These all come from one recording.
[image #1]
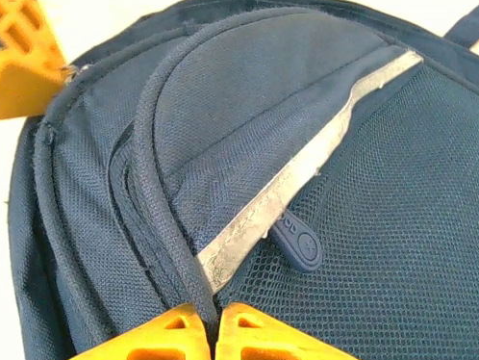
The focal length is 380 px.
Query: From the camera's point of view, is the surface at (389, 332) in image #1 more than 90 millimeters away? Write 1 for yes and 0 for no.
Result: 1
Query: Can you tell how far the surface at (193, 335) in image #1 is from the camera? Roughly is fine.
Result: 74 millimeters
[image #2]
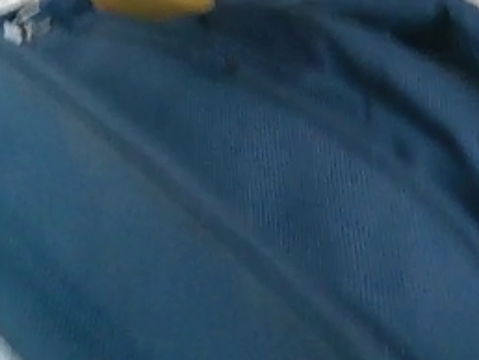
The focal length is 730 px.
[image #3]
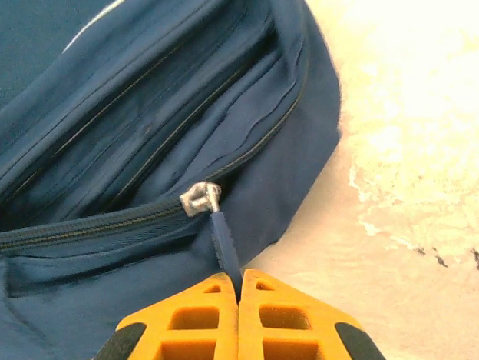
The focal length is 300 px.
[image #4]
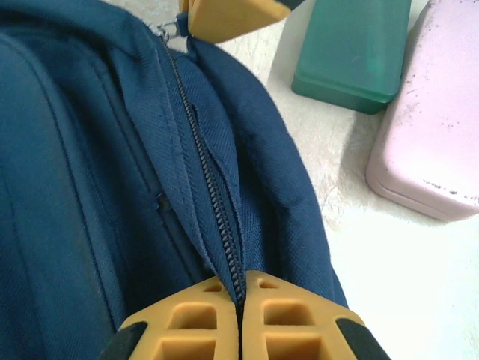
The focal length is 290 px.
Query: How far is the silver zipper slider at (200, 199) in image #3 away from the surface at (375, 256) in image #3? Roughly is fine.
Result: 103 millimeters
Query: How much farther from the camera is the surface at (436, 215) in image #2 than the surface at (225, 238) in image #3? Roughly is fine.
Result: 70 millimeters
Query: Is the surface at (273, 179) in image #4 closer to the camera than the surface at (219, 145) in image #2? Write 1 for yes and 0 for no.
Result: 1
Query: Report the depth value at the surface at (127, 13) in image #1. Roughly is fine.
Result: 361 millimeters
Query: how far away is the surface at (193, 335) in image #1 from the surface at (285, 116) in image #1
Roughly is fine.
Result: 99 millimeters
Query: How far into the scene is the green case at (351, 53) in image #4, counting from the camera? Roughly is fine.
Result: 199 millimeters
